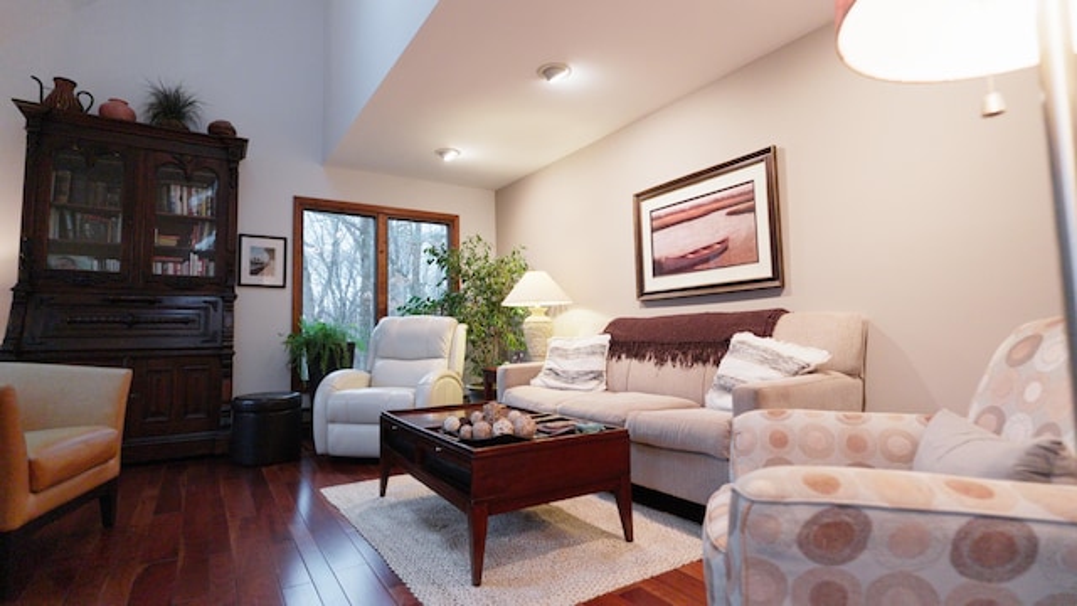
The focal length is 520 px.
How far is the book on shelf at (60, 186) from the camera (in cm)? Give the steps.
Edges: (62, 170), (61, 203)
Physical span ≈ 21.5 cm
Apparent span = √((62 − 61)² + (203 − 170)²) = 33 px
Depth = focal length × physical span ÷ apparent span = 520 × 21.5 ÷ 33 = 338.8 cm
